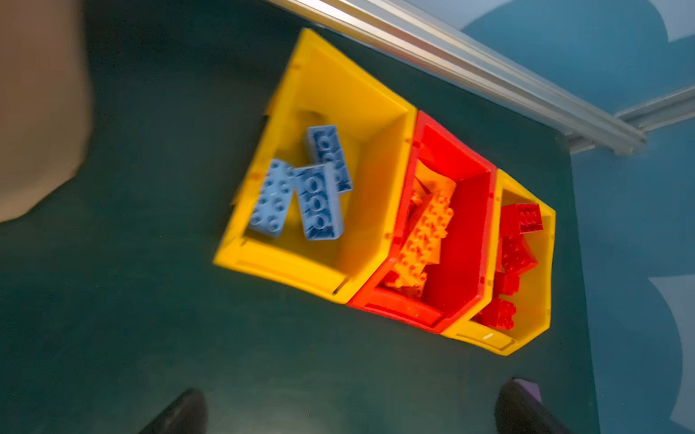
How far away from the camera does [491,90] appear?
36.6cm

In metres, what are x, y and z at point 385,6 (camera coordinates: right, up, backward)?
(0.033, 0.173, -0.272)

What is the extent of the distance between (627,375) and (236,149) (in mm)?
717

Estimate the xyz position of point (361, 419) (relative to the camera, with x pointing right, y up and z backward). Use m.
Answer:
(0.014, -0.191, -0.302)

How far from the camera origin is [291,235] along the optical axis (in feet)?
0.941

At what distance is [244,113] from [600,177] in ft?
2.177

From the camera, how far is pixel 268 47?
0.308 m

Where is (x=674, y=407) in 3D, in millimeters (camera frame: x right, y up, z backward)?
(527, -285, -481)

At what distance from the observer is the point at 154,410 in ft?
0.725

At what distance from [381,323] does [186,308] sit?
0.193 m

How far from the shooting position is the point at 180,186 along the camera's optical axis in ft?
0.823

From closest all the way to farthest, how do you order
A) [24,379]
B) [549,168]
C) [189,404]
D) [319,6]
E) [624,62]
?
[189,404] → [24,379] → [319,6] → [624,62] → [549,168]

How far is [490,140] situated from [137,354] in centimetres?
49.7

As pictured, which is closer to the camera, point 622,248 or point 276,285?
point 276,285

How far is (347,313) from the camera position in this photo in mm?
310

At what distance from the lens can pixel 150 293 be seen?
231 mm

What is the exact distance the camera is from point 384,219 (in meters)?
0.250

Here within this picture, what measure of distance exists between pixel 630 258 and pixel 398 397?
515mm

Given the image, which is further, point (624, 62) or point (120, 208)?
point (624, 62)

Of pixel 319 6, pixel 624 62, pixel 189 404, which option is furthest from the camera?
pixel 624 62

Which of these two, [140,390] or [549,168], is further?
[549,168]

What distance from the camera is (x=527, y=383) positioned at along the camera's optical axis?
435mm

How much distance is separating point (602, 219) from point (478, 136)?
33.6 centimetres
